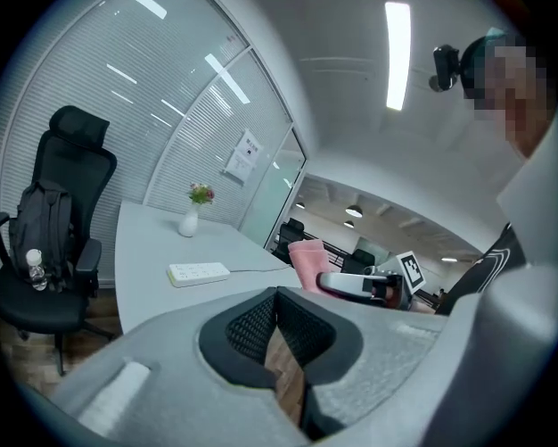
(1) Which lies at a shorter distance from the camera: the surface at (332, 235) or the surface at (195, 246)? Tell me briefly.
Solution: It looks like the surface at (195, 246) is nearer.
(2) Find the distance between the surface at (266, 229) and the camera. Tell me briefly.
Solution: The camera is 2.42 metres from the surface at (266, 229).
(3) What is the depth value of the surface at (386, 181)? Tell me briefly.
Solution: That's 2.04 metres.
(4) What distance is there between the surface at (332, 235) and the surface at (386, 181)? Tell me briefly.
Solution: Close to 3.44 metres.
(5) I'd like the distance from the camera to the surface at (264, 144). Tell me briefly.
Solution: I'd say 1.51 metres.
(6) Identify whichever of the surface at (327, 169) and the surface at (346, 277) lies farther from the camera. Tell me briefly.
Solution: The farther one is the surface at (327, 169).
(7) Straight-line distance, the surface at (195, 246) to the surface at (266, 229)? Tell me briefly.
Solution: They're about 1.80 metres apart.
